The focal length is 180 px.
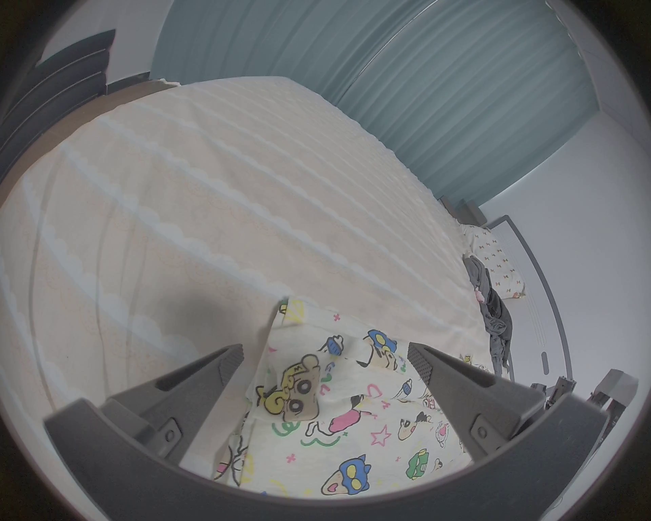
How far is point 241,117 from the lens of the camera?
267mm

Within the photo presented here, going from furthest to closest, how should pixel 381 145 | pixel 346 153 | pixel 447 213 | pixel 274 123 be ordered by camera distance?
pixel 447 213 > pixel 381 145 > pixel 346 153 > pixel 274 123

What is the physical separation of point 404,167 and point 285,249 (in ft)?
3.650

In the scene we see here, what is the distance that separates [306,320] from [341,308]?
0.060 metres

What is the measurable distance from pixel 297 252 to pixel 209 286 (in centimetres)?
9.9

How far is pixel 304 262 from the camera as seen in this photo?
0.643 feet

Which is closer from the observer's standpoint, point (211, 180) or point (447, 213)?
point (211, 180)

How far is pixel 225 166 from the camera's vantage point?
193 mm

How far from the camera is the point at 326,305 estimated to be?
0.184m

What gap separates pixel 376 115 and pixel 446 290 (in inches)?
50.01

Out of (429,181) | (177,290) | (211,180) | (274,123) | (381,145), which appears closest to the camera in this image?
(177,290)

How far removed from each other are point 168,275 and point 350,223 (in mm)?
254

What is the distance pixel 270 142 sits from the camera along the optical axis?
0.273m

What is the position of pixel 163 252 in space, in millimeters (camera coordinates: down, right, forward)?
(-7, -134, 114)

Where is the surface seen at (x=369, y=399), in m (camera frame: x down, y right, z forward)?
(0.130, 0.042, 0.136)

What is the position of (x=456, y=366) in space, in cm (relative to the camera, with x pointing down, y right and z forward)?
(4.3, 5.4, 5.4)

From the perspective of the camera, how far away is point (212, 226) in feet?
0.498

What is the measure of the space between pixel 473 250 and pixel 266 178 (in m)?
1.443

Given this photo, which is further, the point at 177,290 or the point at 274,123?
the point at 274,123

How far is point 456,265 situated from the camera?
1.966ft

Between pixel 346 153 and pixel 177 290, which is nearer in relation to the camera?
pixel 177 290

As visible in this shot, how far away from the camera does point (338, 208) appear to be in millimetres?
287

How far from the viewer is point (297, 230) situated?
212 millimetres
